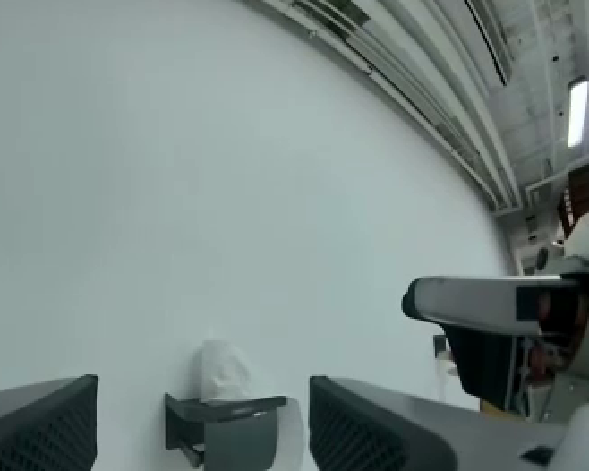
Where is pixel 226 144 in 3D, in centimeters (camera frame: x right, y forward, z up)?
(-14.9, 60.3, 21.5)

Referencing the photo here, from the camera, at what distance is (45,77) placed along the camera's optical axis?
334 mm

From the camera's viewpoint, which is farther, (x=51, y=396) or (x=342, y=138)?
(x=342, y=138)

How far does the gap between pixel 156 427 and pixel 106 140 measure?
506 millimetres

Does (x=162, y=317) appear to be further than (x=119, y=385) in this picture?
Yes

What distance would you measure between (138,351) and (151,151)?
1.215ft

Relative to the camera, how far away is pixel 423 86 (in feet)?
5.676

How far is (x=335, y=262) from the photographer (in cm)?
75.0

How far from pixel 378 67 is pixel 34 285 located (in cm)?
187.3

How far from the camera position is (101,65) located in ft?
1.412

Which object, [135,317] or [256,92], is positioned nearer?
[135,317]

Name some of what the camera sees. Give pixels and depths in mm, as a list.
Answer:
- paper (221,371): 371 mm
- holder (235,434): 318 mm

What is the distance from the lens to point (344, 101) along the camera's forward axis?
1177 mm

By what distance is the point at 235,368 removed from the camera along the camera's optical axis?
382 millimetres

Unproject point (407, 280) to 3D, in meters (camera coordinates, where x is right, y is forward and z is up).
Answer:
(0.433, 1.053, -0.163)

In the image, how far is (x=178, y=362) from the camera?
0.375 meters

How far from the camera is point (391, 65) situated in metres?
1.530

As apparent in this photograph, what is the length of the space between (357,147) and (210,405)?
40.15 inches
